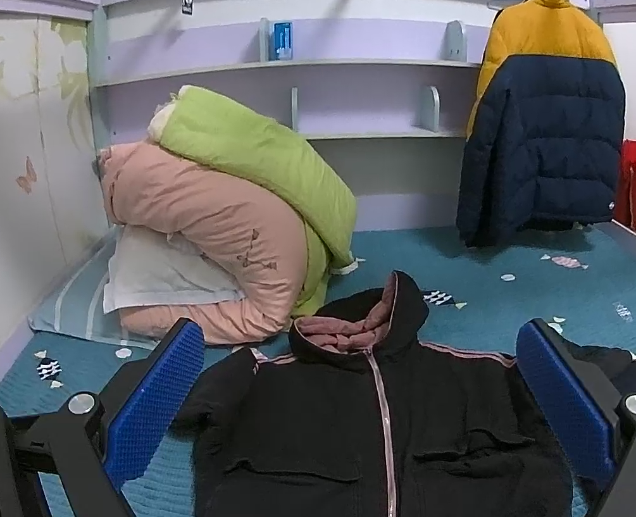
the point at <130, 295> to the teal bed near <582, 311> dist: 45.0 inches
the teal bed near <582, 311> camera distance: 34.4 inches
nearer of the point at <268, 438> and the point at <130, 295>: The point at <268, 438>
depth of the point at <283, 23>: 41.0 inches
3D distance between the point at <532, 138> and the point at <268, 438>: 40.3 inches
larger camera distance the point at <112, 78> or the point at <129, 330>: The point at <112, 78>
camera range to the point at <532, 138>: 38.2 inches
